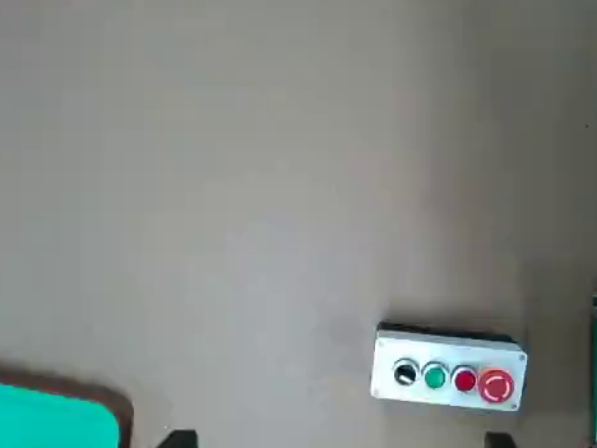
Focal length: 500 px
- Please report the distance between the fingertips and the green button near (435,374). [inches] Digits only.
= 15.8
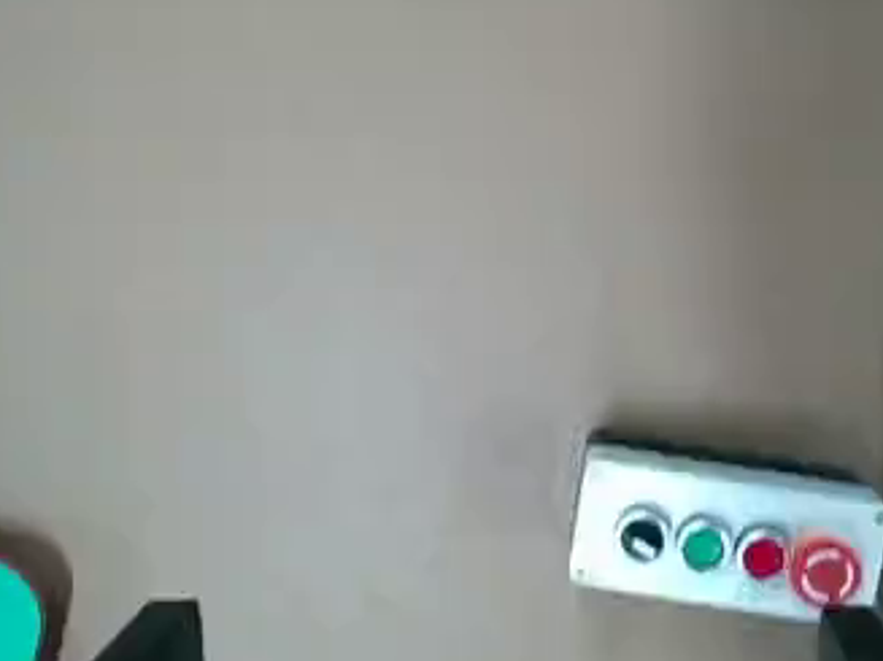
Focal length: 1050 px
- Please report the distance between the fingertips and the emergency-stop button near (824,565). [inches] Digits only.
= 17.3
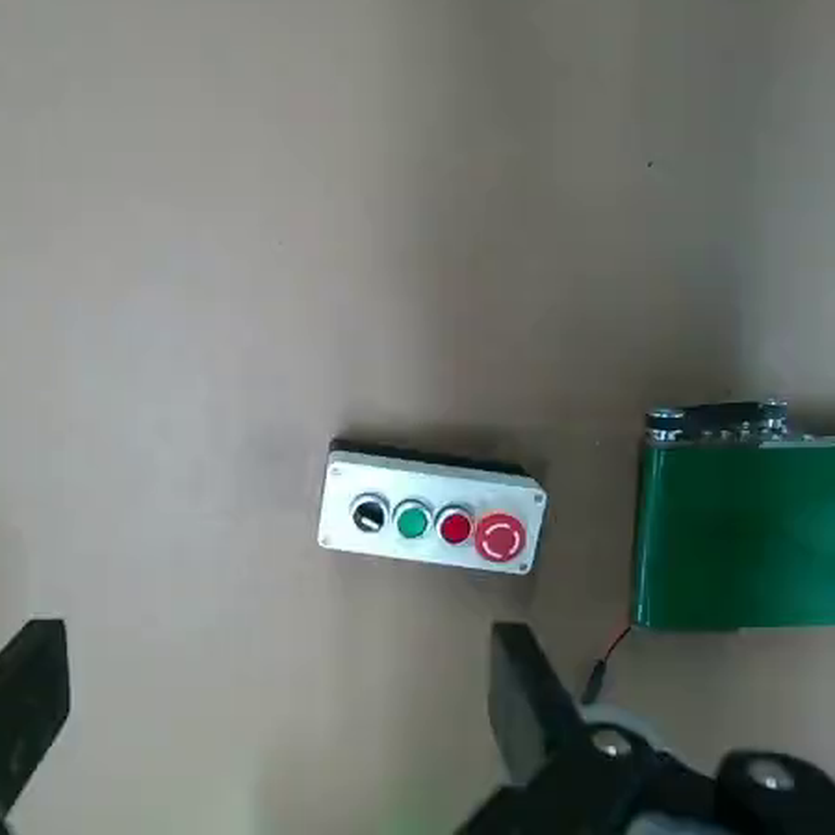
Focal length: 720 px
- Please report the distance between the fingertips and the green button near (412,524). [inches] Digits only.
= 15.9
